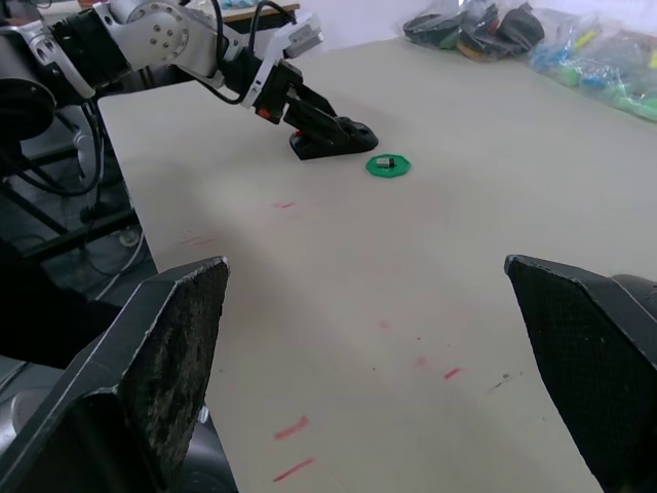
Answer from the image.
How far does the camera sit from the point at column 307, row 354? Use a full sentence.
The photo places the point at column 307, row 354 at a depth of 25.9cm.
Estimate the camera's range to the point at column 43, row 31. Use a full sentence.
The point at column 43, row 31 is at a depth of 33.3cm.
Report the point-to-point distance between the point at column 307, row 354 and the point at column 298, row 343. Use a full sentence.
The point at column 307, row 354 and the point at column 298, row 343 sit about 1.1cm from each other.
